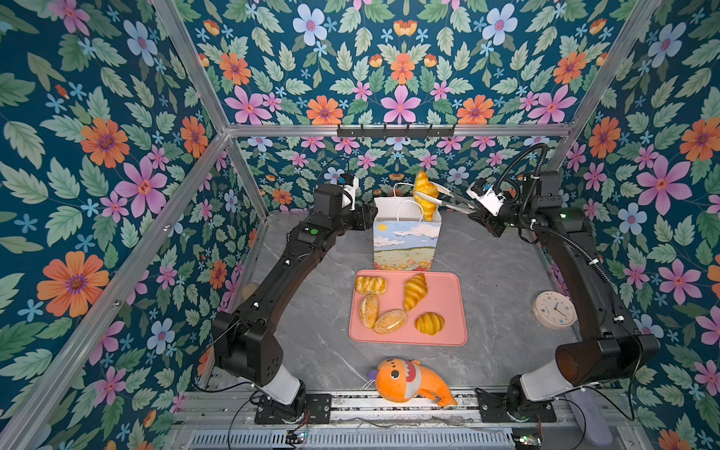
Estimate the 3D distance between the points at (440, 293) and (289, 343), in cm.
52.8
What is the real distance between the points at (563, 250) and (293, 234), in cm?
51.5
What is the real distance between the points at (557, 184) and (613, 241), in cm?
44.6
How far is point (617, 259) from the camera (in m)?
0.805
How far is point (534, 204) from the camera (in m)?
0.555
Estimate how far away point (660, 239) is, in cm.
67.7
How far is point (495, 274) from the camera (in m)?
1.038
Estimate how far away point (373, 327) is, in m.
0.887
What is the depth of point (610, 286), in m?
0.450
